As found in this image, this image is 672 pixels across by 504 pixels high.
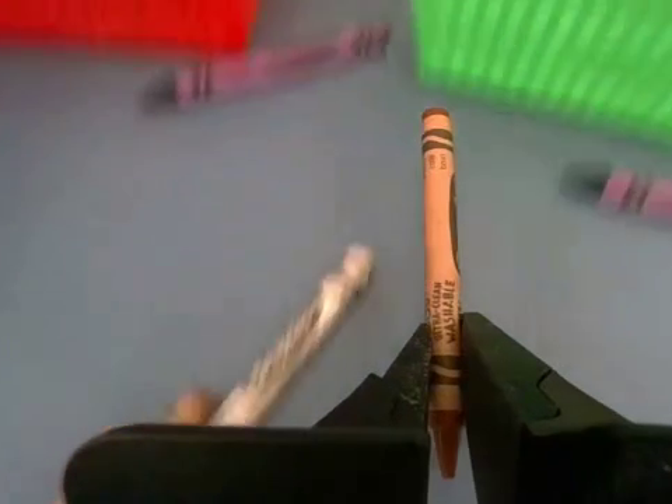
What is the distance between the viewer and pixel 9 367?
12.1 centimetres

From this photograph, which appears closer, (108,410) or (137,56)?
(108,410)

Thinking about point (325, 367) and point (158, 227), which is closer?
point (325, 367)

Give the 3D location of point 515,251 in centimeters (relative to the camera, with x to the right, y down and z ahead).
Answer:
(5.4, 0.0, 13.2)

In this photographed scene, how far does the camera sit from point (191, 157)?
152 mm

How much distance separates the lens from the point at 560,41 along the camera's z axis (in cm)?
12.1

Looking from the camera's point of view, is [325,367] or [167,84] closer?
[325,367]

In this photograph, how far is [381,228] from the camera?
0.449ft

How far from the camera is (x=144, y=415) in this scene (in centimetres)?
11.3

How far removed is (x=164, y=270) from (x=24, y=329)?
0.04 meters

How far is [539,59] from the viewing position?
13.1 cm

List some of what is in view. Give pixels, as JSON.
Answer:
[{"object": "orange crayon", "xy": [438, 238]}]

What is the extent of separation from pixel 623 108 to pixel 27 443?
0.18 meters

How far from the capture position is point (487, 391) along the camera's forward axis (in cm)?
6.7

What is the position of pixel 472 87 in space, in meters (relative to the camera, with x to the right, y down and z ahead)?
(0.049, -0.059, 0.158)

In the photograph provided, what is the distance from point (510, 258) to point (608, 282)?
30 mm

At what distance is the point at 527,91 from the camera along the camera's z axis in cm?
14.6
